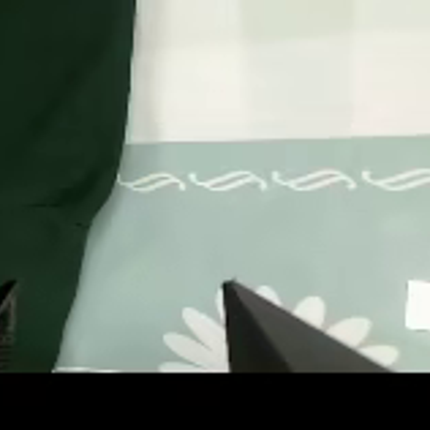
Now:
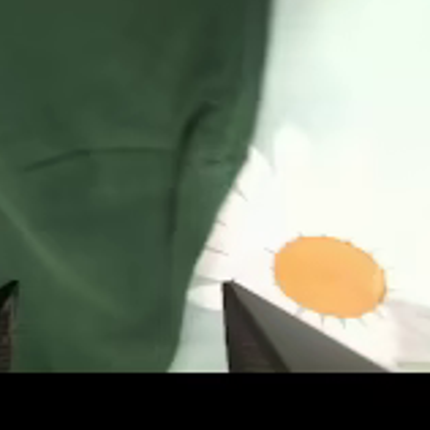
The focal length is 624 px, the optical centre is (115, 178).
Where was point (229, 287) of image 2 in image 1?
on the gripper
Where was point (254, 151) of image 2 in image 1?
hidden
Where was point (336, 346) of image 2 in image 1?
on the gripper
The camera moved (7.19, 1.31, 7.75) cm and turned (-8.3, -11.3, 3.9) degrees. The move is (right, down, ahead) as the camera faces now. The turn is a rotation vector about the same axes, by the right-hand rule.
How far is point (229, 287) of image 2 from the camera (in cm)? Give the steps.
Same point in image 1: it moves with the camera, so can't triangulate
Depth ≈ 19.1 cm
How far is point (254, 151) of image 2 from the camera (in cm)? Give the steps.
Same point in image 1: hidden, so can't triangulate
Depth ≈ 21.3 cm
